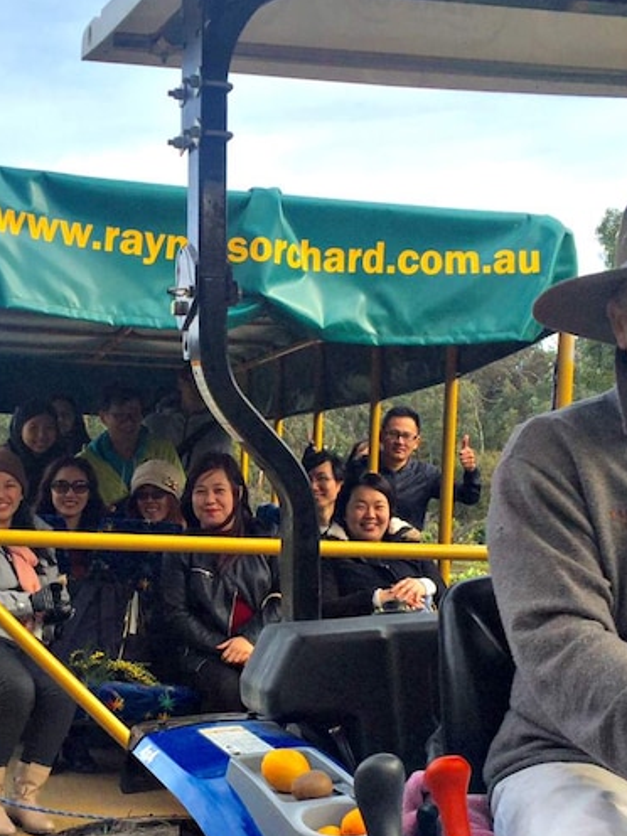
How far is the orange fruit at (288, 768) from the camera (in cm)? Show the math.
Edge pixels: (260, 768), (310, 768)
Physical size ≈ 6.9 cm
Apparent size = 310 - 260 = 50 px
Focal length ≈ 1250 px
Distance = focal length · physical size / apparent size = 1250 · 6.9 / 50 = 172.5 cm
